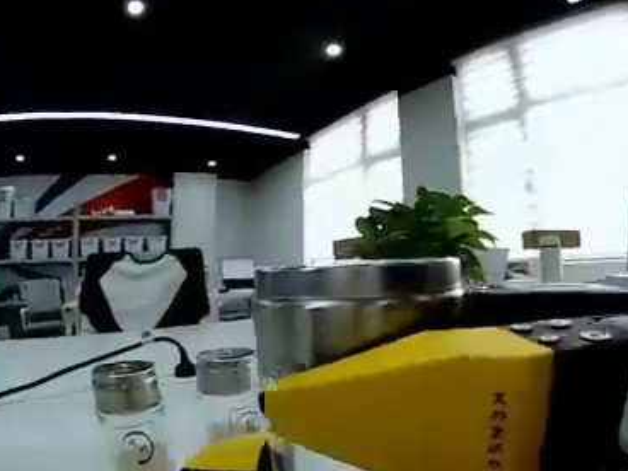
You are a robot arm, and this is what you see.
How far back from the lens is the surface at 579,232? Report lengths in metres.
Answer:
roughly 1.41 m
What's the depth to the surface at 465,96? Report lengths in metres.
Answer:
roughly 2.64 m
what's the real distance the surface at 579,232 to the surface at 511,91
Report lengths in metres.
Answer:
roughly 1.40 m
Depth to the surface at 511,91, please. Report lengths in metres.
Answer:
roughly 2.27 m
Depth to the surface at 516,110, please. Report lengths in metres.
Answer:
roughly 2.23 m
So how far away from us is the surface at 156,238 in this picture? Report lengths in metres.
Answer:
roughly 4.72 m
